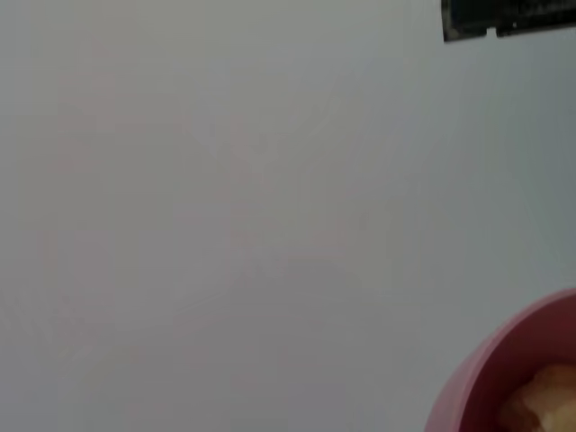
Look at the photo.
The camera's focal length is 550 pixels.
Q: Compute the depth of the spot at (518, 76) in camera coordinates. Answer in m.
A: Depth: 0.51 metres.
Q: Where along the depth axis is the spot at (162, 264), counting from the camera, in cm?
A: I'd say 39 centimetres.
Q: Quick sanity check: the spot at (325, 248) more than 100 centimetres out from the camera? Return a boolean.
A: False
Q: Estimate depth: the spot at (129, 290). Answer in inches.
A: The depth is 15 inches.
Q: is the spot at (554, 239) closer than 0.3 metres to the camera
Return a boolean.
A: False
